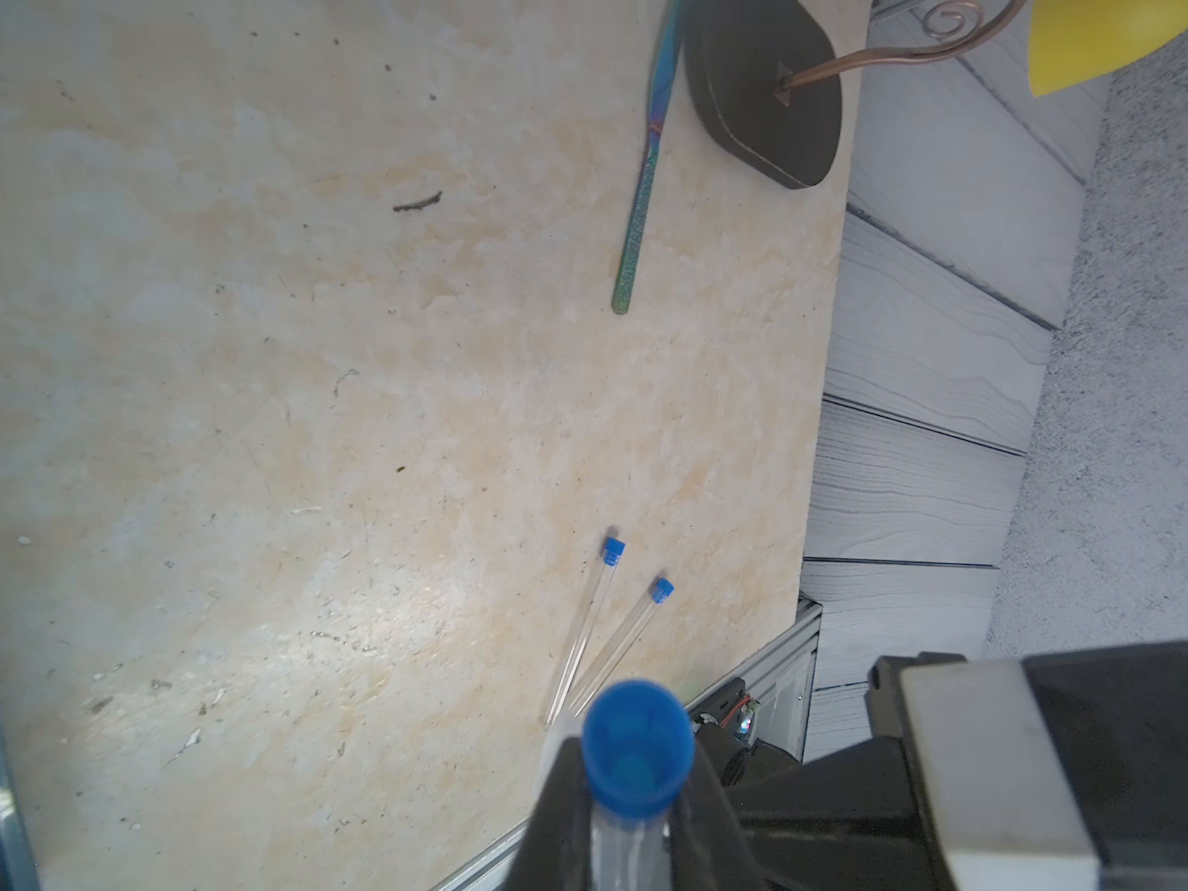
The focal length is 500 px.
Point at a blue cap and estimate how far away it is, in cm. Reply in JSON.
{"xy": [635, 740], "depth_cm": 7.5}
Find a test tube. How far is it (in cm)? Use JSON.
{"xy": [655, 595], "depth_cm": 47.9}
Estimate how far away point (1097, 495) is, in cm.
52.5
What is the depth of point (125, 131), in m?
0.19
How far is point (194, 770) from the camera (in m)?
0.25
